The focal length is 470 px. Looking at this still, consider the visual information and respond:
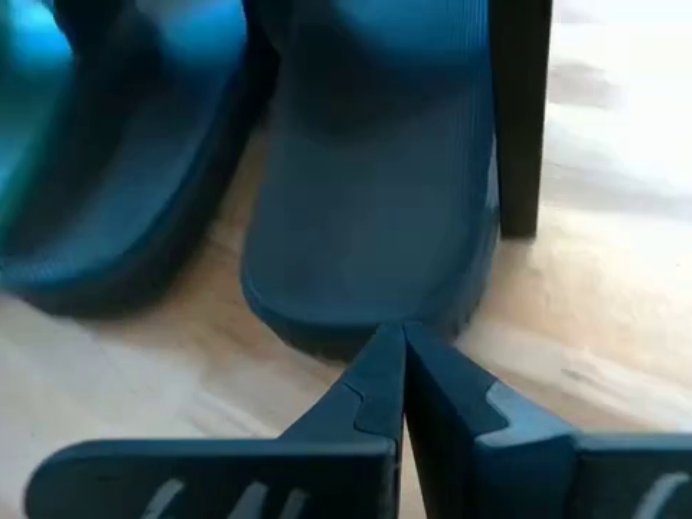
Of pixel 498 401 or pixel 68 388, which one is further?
pixel 68 388

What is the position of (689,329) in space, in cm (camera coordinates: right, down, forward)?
(9.6, 2.0, 12.6)

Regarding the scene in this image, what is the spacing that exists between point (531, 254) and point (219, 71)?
148 millimetres

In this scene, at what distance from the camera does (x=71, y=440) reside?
0.545 ft

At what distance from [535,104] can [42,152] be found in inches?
8.56

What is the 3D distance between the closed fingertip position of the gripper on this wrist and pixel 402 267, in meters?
0.03

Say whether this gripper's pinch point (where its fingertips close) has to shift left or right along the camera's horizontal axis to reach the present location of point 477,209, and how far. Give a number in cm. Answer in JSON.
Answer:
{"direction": "right", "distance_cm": 2.4}

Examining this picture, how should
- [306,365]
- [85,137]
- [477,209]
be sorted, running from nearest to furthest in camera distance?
1. [477,209]
2. [306,365]
3. [85,137]

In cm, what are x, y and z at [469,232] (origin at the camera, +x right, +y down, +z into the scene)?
(3.5, -0.8, 13.1)

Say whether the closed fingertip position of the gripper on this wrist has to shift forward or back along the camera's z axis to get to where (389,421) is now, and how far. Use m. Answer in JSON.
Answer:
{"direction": "back", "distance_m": 0.047}

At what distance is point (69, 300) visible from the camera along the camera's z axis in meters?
0.16

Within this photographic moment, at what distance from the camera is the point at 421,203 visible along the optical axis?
140mm

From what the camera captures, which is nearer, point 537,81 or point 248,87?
point 537,81

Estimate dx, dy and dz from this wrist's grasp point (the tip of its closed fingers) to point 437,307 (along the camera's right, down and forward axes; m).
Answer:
(0.010, -0.006, 0.015)

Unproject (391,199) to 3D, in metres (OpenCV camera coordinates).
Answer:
(0.014, -0.018, 0.143)

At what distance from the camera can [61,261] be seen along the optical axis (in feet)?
0.54

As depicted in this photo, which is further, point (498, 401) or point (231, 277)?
point (231, 277)

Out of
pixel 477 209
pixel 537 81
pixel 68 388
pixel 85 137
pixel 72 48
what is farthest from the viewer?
pixel 72 48

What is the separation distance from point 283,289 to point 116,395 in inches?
3.31

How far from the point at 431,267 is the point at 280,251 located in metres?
0.05

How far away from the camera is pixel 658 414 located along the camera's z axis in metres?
0.12

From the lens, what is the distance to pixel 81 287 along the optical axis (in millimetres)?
159

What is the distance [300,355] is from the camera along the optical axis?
0.16m

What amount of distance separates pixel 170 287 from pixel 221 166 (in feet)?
0.17

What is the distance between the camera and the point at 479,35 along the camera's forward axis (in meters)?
0.16

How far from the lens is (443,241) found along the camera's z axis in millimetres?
132

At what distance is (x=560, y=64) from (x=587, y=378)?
0.13 metres
